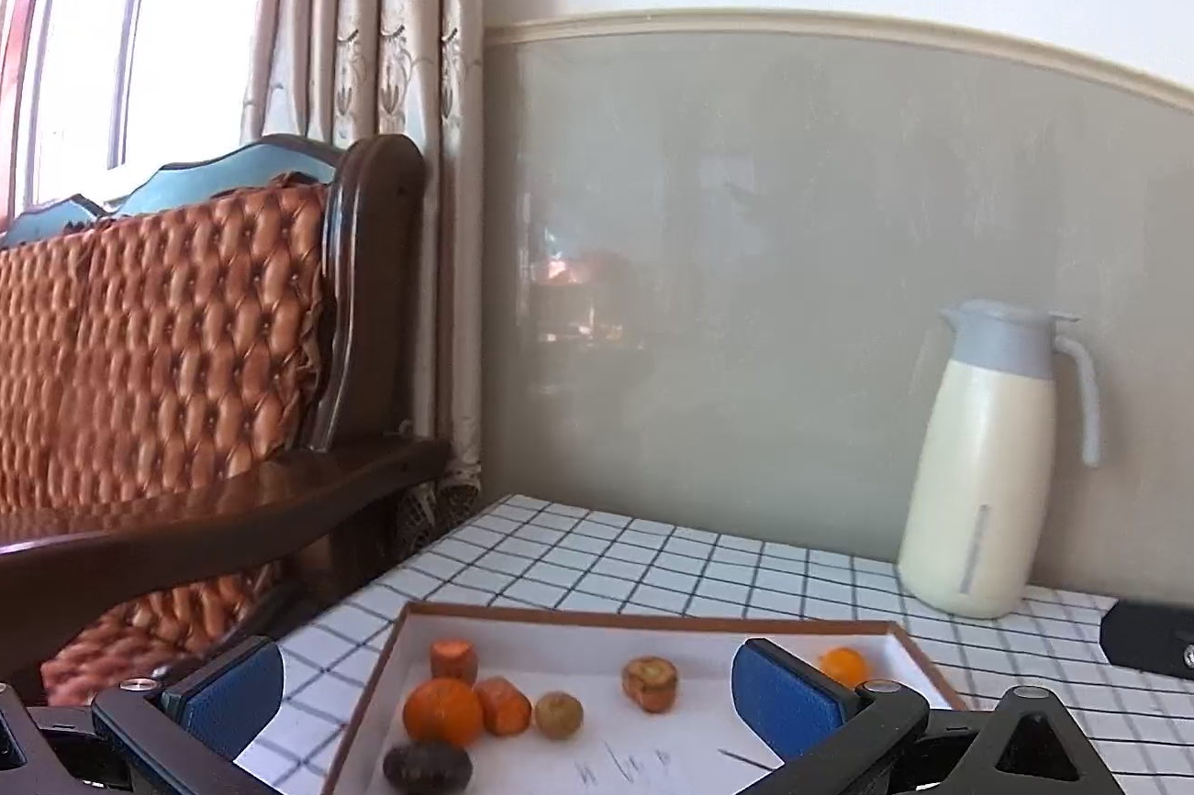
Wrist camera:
If the grey lid were stacked directly on top of the small brownish fruit at (559, 714), which way would the grey lid have to shift sideways in the image: left or right?
=> left
Tap the grey lid on its side farthest from the carrot stub. Does it scoot left or right as the camera sees it?
=> left
After rotating the image 360 degrees, does the dark purple fruit at (426, 772) appear to the left of the carrot stub?
=> yes
If they were exactly equal in size, which would fill less of the frame: the grey lid or the dark purple fruit at (426, 772)?
=> the grey lid
